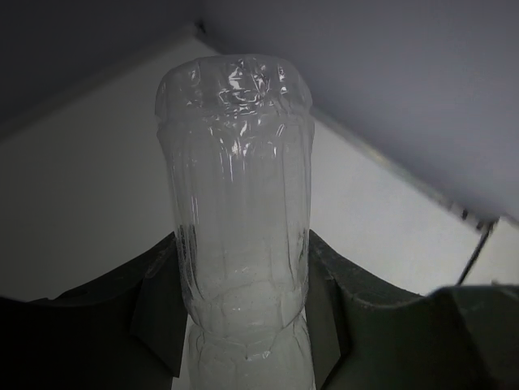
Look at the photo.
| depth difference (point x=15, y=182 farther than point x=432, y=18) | 6.3 centimetres |
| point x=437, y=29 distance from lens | 40.8 centimetres |
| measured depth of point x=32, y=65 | 53.8 centimetres |
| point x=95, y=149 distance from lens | 50.2 centimetres |
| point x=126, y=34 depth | 63.6 centimetres |
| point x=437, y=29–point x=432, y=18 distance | 1.5 centimetres |
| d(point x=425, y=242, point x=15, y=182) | 61.9 centimetres |
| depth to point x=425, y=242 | 47.3 centimetres |
